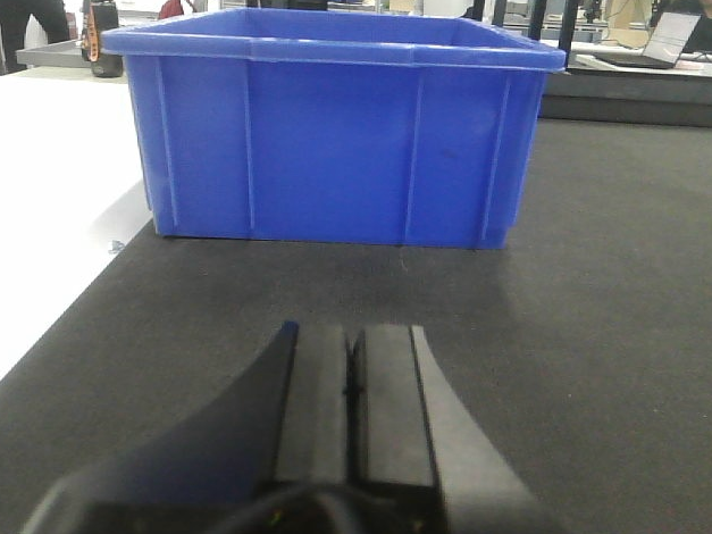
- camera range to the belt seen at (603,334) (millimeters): 392
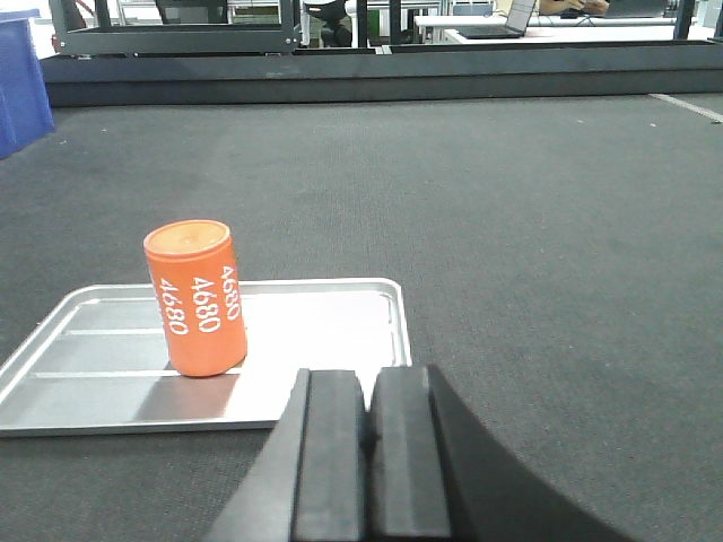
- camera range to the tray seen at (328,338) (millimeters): 359
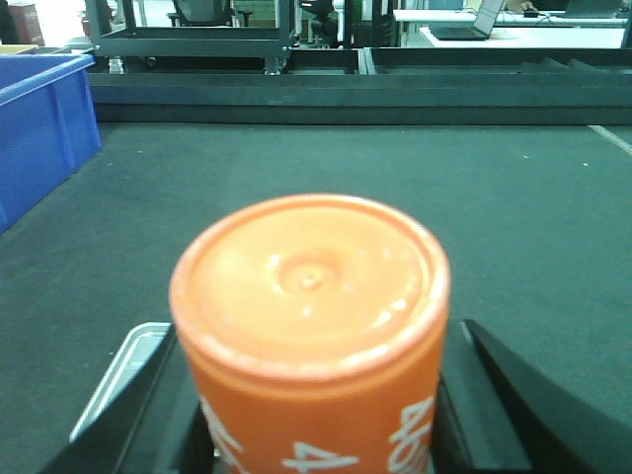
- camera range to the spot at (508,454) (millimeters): 71
